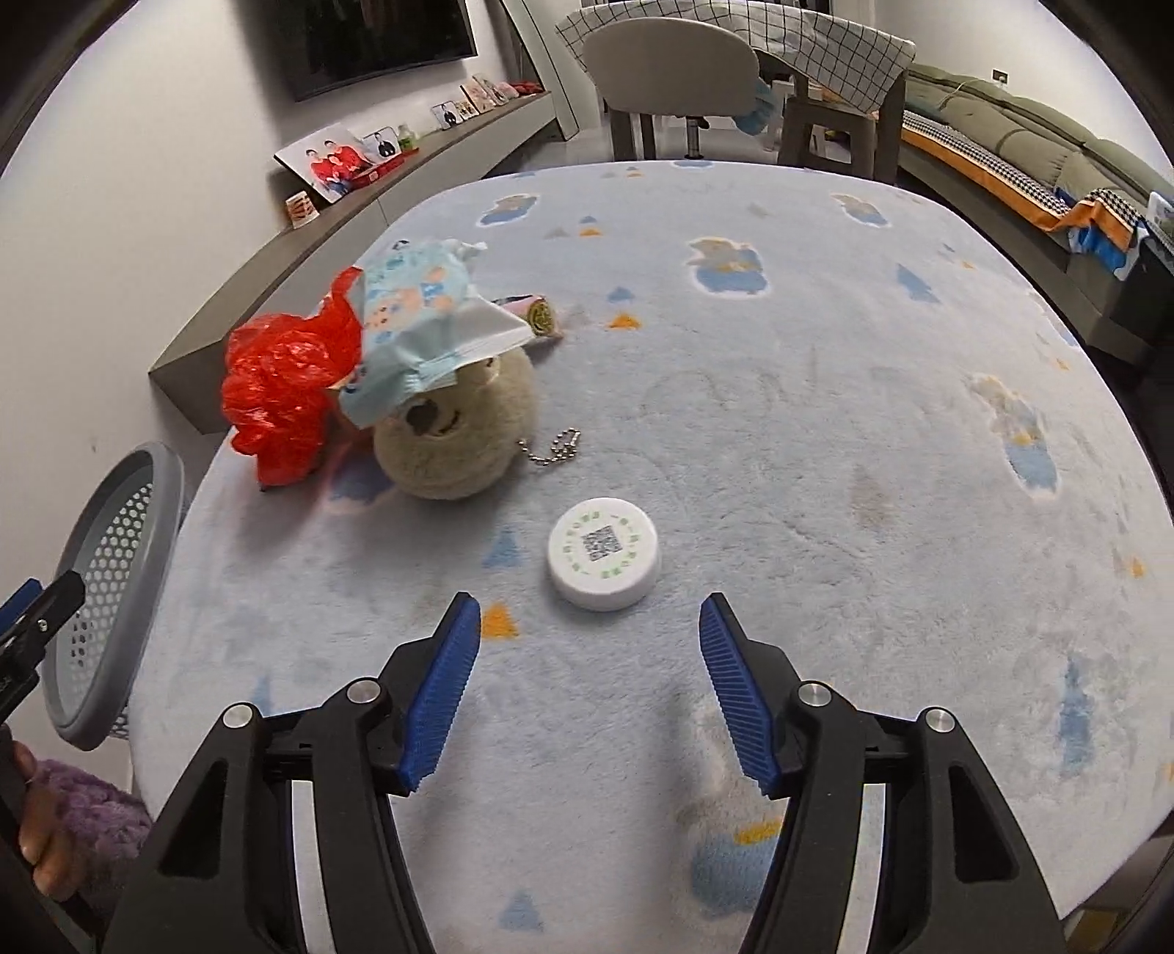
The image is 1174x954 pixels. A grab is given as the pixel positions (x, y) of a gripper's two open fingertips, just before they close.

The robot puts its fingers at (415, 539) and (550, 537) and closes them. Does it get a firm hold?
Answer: No

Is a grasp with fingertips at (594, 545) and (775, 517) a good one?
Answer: No

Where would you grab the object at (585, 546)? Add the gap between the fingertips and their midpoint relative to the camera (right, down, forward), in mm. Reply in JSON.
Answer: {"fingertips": [[522, 575], [685, 537]], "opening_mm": 60, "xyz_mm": [5, 20, 159]}

